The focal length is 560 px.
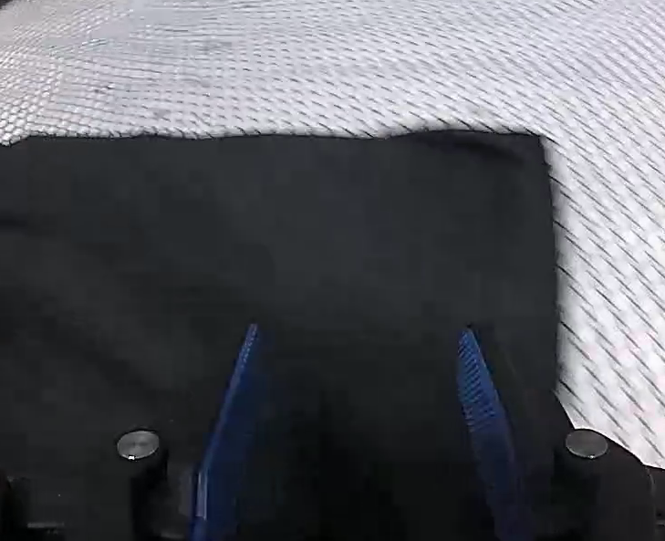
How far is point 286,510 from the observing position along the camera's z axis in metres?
0.119

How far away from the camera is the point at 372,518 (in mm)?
116

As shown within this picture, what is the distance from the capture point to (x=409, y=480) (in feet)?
0.393

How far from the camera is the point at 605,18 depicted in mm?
252

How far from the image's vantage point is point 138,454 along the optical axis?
0.077 m

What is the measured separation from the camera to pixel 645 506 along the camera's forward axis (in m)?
0.062

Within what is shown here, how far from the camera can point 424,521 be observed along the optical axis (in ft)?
0.374
